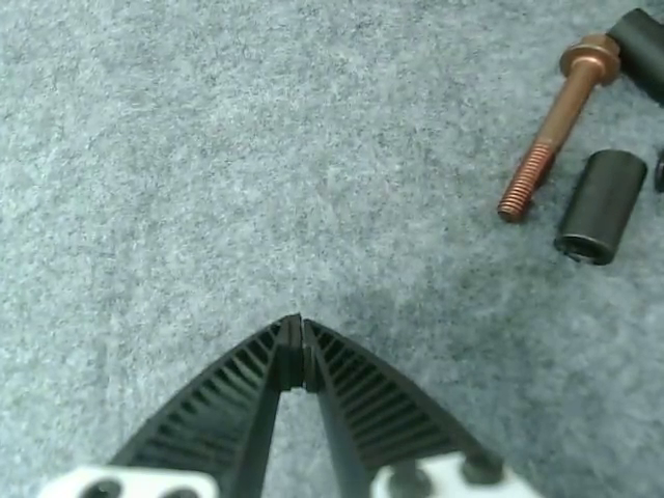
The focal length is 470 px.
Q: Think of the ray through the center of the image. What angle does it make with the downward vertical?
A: About 23 degrees
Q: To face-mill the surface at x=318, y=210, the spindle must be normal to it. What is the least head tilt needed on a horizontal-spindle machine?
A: About 90 degrees
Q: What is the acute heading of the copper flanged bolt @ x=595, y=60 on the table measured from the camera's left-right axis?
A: About 63 degrees
